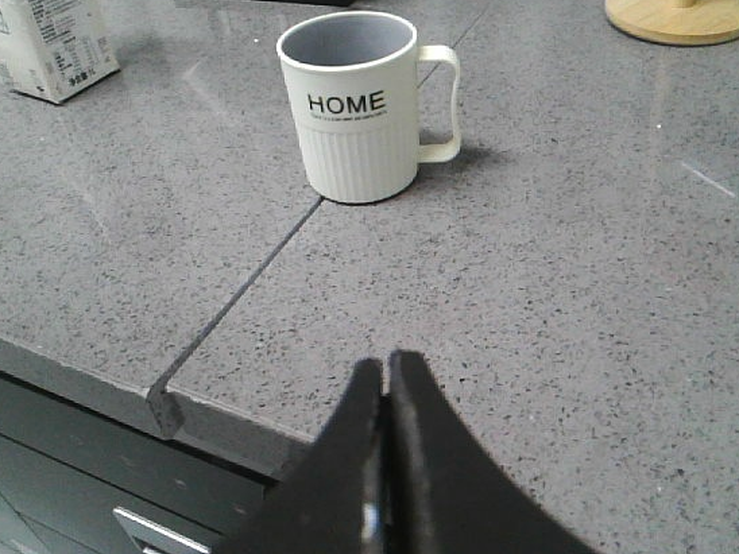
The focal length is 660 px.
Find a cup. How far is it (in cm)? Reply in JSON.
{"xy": [344, 42], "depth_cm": 42.2}
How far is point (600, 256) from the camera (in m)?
0.37
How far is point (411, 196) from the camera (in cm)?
42.8
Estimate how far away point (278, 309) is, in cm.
35.8
